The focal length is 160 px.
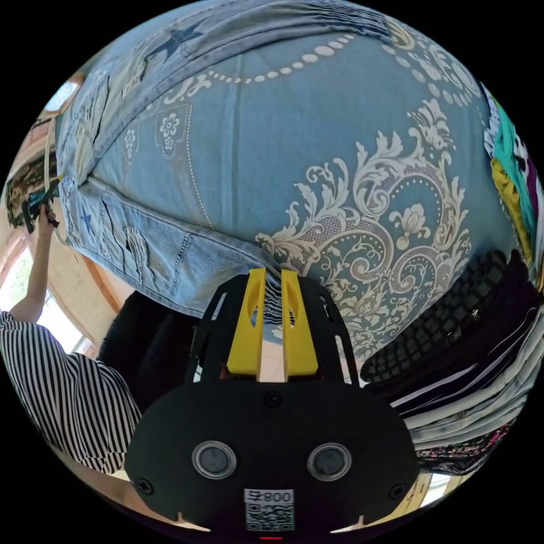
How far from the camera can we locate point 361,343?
30.0 centimetres

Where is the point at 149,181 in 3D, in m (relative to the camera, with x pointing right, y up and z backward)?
(-0.203, 0.158, -0.189)

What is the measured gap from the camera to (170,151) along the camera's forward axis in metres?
0.155

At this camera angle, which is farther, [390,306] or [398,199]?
[390,306]

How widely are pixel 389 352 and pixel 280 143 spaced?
0.423 m

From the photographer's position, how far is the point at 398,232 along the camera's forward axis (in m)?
0.157

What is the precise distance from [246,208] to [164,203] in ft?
0.490

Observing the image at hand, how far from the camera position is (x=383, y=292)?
21.3 cm

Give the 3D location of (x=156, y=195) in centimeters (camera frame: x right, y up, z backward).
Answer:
(-19.5, 13.7, -20.4)

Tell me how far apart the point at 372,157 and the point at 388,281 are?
171 mm

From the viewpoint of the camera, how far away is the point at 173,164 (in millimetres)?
167

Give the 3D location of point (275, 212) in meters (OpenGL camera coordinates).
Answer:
(0.005, 0.079, -0.188)

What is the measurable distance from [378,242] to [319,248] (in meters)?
0.080

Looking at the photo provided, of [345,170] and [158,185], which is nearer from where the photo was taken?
[345,170]

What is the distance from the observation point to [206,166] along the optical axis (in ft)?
0.544

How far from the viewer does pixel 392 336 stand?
0.267 metres

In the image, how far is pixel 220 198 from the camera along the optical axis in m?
0.191

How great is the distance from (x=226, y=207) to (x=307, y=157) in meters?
0.120

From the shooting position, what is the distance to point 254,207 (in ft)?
0.620

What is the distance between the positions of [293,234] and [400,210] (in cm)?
14.0

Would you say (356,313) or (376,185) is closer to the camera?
(376,185)
